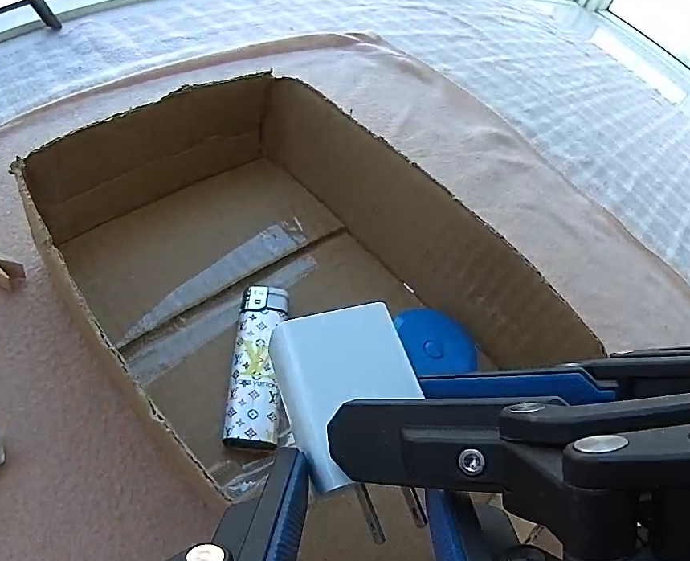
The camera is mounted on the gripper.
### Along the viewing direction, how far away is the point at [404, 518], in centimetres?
approx. 19.2 centimeters

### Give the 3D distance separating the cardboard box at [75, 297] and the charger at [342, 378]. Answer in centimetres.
approx. 10.1 centimeters

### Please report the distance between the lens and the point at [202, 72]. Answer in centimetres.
approx. 38.3 centimeters

